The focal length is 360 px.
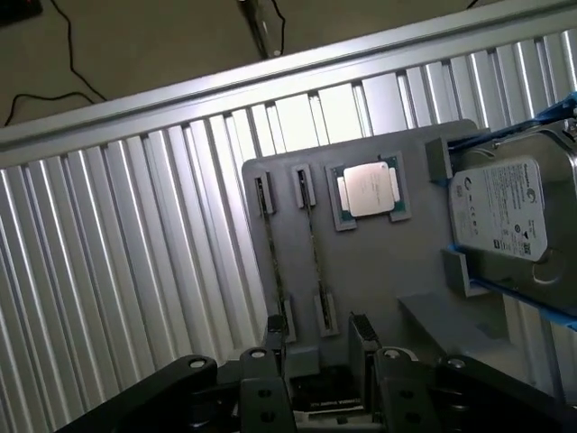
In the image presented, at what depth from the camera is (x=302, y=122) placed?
319 mm

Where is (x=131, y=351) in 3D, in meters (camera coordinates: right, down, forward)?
(-0.151, 0.126, 0.339)

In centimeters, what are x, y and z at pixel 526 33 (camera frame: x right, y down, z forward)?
(20.7, -16.2, 30.4)

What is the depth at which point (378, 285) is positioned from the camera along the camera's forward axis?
1.028 feet

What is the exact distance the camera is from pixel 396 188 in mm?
296

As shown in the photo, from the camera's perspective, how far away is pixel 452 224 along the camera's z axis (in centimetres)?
30.0

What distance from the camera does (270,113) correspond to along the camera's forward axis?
0.32m

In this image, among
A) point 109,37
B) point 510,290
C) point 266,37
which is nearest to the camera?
point 510,290

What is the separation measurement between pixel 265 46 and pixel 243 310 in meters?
0.48

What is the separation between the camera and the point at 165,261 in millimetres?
334

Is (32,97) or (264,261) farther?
(32,97)

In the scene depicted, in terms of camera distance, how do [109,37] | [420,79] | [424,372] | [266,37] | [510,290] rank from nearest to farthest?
[424,372], [510,290], [420,79], [266,37], [109,37]

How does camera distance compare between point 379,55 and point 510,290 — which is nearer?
point 510,290

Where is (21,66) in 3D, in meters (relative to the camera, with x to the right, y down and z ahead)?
(-0.921, -0.533, 1.212)

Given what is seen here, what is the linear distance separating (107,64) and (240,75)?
110.8cm

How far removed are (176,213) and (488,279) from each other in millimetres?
266

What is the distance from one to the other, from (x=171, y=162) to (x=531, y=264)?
0.953 feet

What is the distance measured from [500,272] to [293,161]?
181 mm

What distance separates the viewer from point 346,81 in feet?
1.04

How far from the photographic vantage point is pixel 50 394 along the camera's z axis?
346mm

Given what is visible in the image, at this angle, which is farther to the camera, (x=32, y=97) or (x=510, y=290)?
(x=32, y=97)

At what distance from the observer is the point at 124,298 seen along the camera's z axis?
0.34 m

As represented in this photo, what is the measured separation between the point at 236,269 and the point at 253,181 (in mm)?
87
